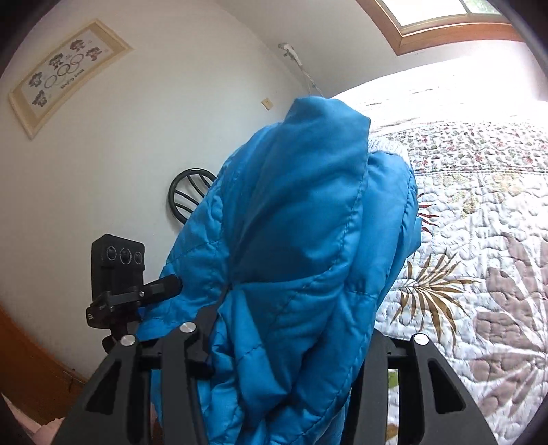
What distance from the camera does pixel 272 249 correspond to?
0.270 feet

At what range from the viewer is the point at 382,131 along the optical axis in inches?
12.35

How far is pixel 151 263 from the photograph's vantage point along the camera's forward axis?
3.651 feet

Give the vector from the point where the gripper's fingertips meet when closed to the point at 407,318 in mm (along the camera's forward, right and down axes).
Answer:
(30, 125, 44)

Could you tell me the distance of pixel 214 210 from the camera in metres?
0.13

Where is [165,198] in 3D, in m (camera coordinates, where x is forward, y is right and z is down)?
(1.141, -0.657, -0.214)

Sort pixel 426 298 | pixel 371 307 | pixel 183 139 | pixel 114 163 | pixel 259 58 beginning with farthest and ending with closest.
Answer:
pixel 259 58 → pixel 183 139 → pixel 114 163 → pixel 426 298 → pixel 371 307

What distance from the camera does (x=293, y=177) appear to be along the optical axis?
0.08 meters

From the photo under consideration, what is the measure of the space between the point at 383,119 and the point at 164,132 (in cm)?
124.7

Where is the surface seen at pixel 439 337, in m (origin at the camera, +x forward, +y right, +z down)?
(0.124, 0.144, 0.090)

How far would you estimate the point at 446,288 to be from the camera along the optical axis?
145 millimetres

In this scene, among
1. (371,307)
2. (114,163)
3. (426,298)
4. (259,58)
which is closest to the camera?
(371,307)

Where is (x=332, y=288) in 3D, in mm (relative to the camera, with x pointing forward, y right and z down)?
(71, 21, 19)

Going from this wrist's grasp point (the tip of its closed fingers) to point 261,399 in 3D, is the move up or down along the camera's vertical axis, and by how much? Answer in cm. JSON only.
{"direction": "down", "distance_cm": 3.5}

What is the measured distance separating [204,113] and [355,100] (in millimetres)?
1094

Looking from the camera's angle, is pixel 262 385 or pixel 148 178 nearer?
pixel 262 385

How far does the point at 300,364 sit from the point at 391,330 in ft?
0.47

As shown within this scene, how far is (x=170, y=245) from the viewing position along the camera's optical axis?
1.18 metres

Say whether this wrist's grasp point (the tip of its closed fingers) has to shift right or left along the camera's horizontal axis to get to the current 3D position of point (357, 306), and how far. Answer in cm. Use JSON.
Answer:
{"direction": "right", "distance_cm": 2.9}

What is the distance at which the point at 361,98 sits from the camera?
0.51 m

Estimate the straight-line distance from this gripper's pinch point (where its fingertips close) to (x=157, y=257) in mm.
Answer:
1232

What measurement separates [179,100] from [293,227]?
150.4 cm

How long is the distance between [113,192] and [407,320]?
4.423 ft

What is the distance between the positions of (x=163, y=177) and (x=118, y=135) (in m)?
0.42

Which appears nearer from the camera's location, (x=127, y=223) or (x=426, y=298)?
(x=426, y=298)

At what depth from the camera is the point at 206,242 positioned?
0.13 m
